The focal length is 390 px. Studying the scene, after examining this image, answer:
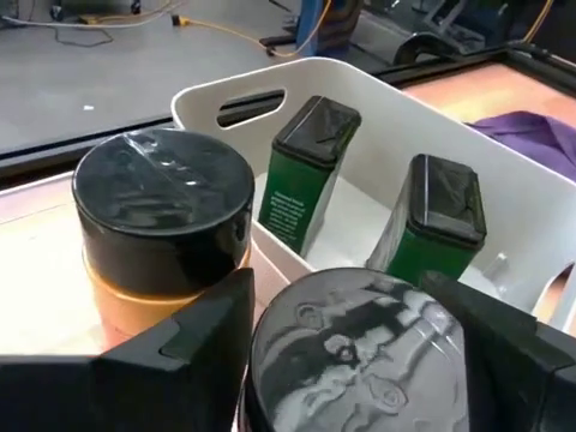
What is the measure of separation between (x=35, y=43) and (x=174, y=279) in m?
2.66

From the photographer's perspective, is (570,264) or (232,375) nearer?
(232,375)

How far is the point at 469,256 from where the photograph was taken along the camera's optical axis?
153 millimetres

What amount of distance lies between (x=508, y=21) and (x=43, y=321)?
92.16 inches

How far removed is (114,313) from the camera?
108 mm

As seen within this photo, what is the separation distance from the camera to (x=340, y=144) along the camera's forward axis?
7.38 inches

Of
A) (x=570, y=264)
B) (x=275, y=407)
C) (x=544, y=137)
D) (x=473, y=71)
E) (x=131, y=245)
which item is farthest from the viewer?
(x=473, y=71)

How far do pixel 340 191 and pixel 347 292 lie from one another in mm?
207

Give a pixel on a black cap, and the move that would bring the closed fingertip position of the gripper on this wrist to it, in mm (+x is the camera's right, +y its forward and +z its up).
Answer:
(162, 241), offset (-40, -19, 14)

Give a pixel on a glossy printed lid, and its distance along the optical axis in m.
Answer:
(360, 349), 0.078 m

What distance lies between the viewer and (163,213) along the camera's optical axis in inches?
3.74

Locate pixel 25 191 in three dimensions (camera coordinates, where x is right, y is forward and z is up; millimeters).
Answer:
(-162, 240, 15)

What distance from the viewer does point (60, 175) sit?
0.25 metres

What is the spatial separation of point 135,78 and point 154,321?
7.318ft

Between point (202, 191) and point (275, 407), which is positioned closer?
point (275, 407)

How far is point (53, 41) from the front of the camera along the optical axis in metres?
2.21

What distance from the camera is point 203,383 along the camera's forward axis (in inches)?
2.64

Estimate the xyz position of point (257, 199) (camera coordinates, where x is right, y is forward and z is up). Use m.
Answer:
(-0.021, 0.266, 0.011)

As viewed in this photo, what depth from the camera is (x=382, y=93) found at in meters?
0.26
